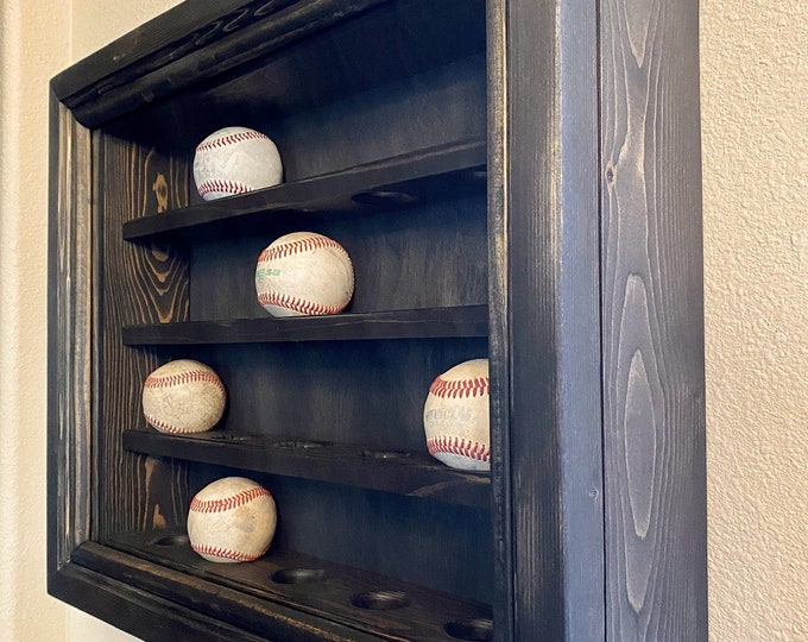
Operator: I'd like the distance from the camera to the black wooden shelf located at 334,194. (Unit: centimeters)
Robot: Its depth is about 87.0 centimeters.
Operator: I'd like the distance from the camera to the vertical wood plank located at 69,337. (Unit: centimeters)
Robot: Its depth is about 106.8 centimeters.
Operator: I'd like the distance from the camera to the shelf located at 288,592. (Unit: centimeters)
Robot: Its depth is about 90.2 centimeters.
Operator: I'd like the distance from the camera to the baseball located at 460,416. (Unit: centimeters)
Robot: Its depth is about 81.5 centimeters.
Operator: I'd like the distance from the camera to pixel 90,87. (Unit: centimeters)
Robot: Its depth is about 102.9 centimeters.
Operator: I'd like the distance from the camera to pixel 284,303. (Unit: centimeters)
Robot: Its depth is about 94.1 centimeters.
